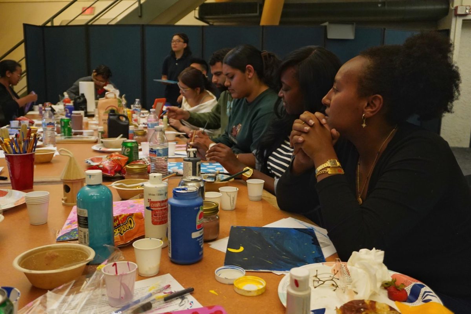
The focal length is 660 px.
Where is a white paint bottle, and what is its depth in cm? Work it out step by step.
Location: (156, 208)
Edges: (154, 173), (162, 247)
Span in pixels = sqrt((162 - 154)**2 + (247 - 173)**2) = 74 px
True span ~ 15.4 cm
Depth = focal length * true span / span in pixels = 660 * 15.4 / 74 = 137.4 cm
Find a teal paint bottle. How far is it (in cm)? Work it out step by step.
Location: (95, 216)
Edges: (92, 170), (99, 263)
Span in pixels = sqrt((99 - 92)**2 + (263 - 170)**2) = 93 px
True span ~ 18.8 cm
Depth = focal length * true span / span in pixels = 660 * 18.8 / 93 = 133.4 cm
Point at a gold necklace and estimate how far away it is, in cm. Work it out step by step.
Location: (370, 169)
Edges: (356, 199), (396, 125)
Span in pixels = sqrt((396 - 356)**2 + (199 - 125)**2) = 84 px
True span ~ 21.0 cm
Depth = focal length * true span / span in pixels = 660 * 21.0 / 84 = 165.0 cm
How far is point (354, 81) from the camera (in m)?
1.569
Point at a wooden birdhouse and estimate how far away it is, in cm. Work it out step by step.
Location: (71, 179)
Edges: (69, 150), (72, 205)
Span in pixels = sqrt((72 - 69)**2 + (205 - 150)**2) = 55 px
True span ~ 13.8 cm
Depth = focal length * true span / span in pixels = 660 * 13.8 / 55 = 165.6 cm
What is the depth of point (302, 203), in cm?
171.0
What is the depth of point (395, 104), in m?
1.543
